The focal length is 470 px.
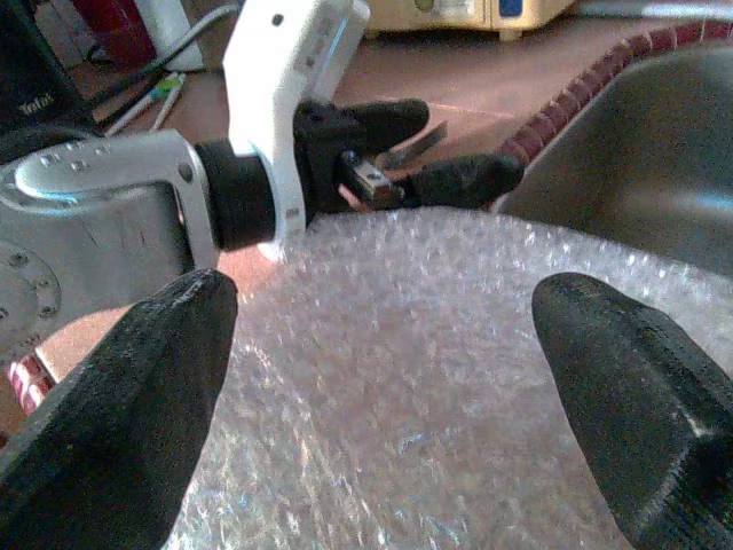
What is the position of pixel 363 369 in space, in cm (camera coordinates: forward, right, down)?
(13.9, 0.0, 3.1)

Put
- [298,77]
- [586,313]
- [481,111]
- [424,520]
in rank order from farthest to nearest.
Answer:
[481,111], [298,77], [424,520], [586,313]

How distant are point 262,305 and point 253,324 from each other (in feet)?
0.033

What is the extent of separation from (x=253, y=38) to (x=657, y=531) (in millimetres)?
192

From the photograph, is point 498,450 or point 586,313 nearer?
point 586,313

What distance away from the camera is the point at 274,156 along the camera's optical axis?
17.7 centimetres

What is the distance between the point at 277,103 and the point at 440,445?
0.131 meters

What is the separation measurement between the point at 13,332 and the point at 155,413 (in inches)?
4.80

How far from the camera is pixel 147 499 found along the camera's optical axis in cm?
6.2

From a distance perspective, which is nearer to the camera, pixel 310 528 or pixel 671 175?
pixel 310 528

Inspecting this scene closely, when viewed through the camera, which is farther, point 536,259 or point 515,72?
point 515,72

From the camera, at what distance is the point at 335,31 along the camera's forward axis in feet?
0.568

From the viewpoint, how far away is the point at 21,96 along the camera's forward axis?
0.340 metres

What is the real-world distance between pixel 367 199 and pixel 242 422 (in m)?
0.097

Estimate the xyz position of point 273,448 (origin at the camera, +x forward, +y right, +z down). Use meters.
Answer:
(0.126, -0.025, 0.050)

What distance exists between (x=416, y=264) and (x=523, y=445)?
6.9 centimetres

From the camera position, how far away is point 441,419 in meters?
0.122

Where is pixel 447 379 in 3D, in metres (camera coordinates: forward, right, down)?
(0.130, 0.024, 0.032)

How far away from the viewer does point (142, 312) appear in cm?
7.5

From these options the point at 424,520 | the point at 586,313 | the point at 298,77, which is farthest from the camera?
the point at 298,77

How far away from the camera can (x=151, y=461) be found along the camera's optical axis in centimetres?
6.2

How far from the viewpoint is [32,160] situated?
6.11 inches

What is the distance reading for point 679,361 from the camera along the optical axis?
0.207 ft
